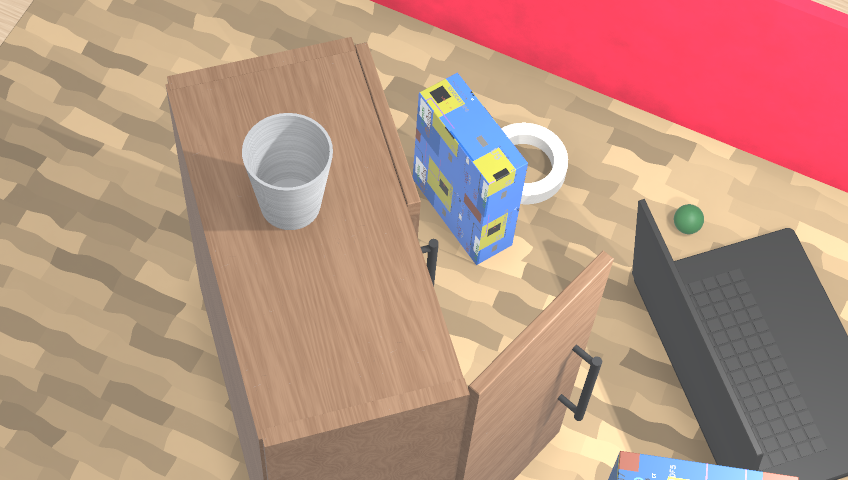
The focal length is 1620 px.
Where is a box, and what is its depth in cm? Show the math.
Position in the image: (468, 168)
Opposite edges: (418, 100), (514, 231)
Size in the image = sqrt((514 - 418)^2 + (231 - 100)^2) = 162 px
Physical size ≈ 21.5 cm
Distance = focal length * physical size / size in the image = 1620 * 21.5 / 162 = 215.0 cm
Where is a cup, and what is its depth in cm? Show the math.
Position in the image: (287, 164)
Opposite edges: (274, 115), (312, 221)
Size in the image = sqrt((312 - 274)^2 + (221 - 115)^2) = 113 px
Physical size ≈ 11.3 cm
Distance = focal length * physical size / size in the image = 1620 * 11.3 / 113 = 162.0 cm
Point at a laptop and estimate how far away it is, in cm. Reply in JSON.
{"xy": [756, 347], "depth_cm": 206.3}
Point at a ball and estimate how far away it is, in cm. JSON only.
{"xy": [688, 219], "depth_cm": 212.1}
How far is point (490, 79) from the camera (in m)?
2.256
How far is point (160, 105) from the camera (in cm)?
221.2
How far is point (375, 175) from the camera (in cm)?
163.5
